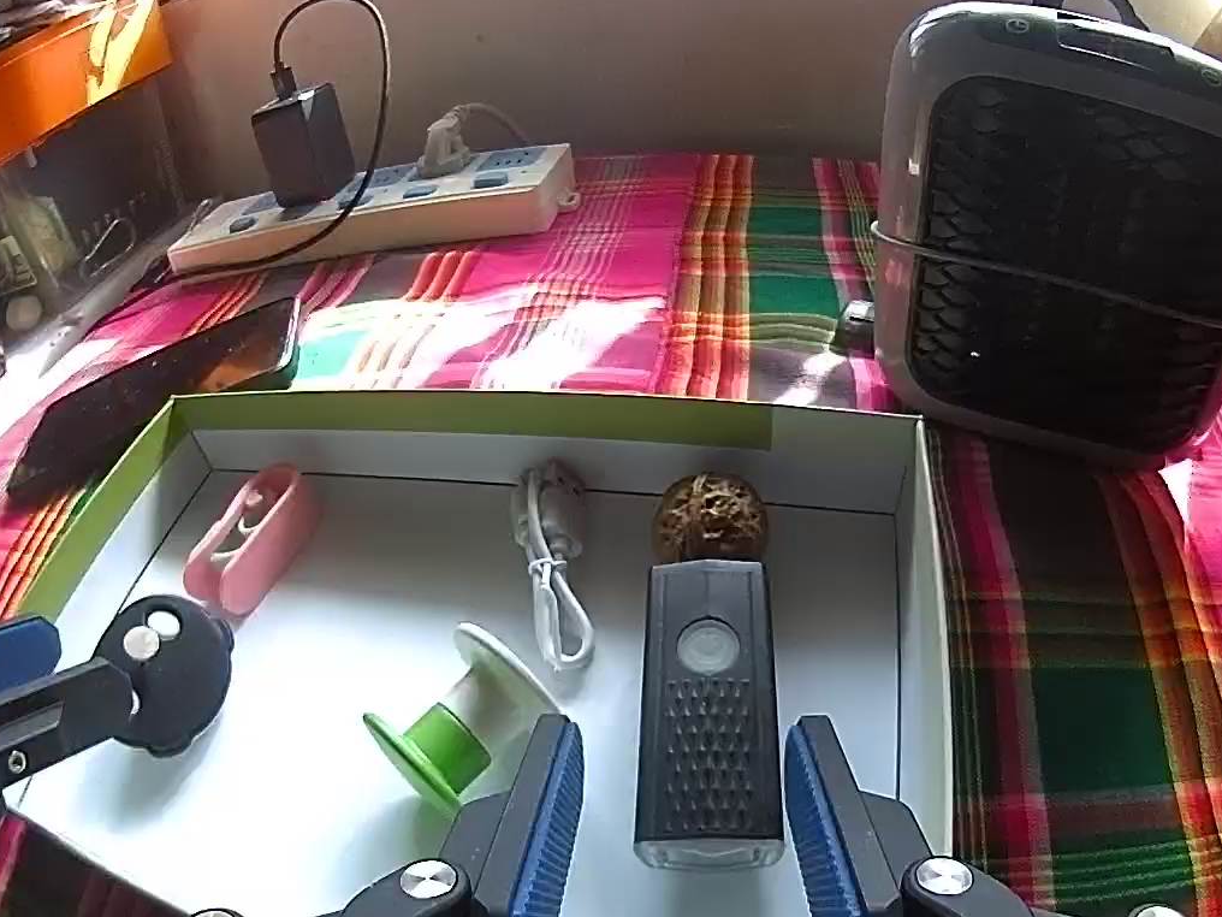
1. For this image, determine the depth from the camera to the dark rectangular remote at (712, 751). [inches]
5 inches
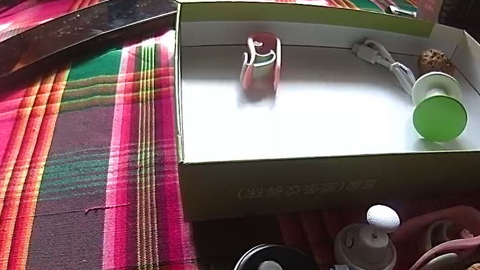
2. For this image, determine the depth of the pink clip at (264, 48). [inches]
8 inches
